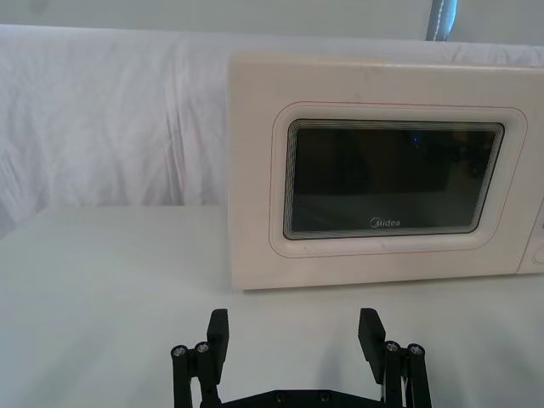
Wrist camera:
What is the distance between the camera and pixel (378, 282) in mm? Estimated at 416 millimeters.
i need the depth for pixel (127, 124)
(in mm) 646 millimeters.
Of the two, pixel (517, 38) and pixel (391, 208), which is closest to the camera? Pixel (391, 208) is closer.
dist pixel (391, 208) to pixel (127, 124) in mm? Straight line: 522 millimeters.
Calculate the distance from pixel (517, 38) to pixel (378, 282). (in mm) Somewhere around 919 millimeters.
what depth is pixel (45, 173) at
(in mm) About 663 millimeters from the camera.
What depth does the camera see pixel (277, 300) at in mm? About 386 millimeters.
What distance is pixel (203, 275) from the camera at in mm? Around 434 millimeters.
